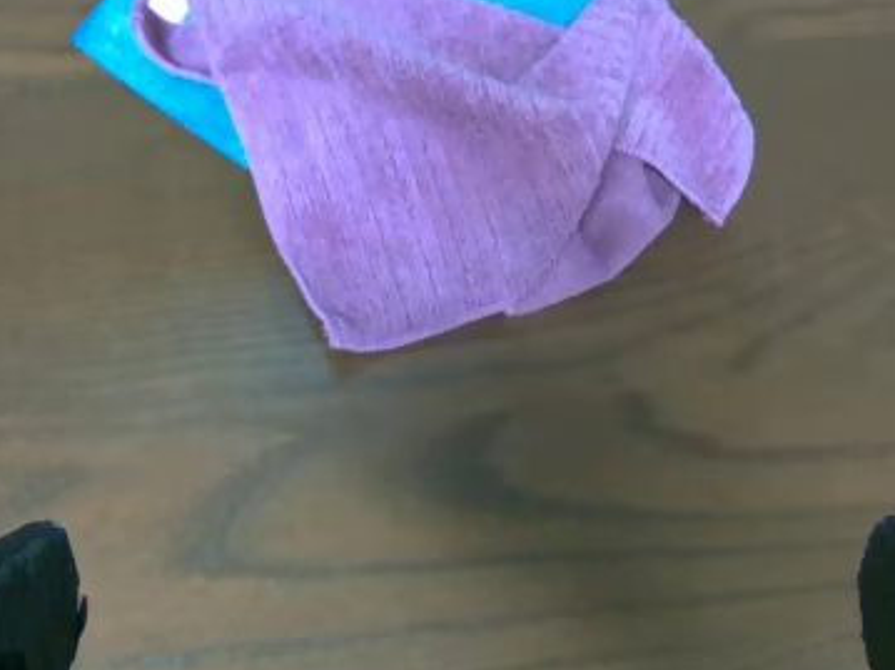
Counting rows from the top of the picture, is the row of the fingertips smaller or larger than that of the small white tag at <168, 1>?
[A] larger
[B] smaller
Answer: [A] larger
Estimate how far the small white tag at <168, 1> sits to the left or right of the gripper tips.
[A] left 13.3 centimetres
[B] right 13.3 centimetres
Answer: [A] left 13.3 centimetres
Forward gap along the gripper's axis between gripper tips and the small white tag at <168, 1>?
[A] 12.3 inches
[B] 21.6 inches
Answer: [A] 12.3 inches
